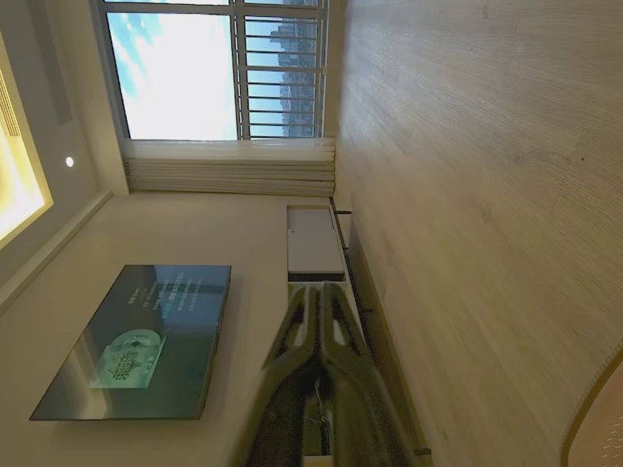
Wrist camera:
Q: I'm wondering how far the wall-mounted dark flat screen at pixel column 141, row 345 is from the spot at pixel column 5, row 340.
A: Just about 0.91 meters.
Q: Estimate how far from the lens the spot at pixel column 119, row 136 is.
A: The depth is 3.87 meters.
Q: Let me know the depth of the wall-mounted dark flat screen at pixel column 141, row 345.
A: Roughly 2.09 meters from the viewpoint.
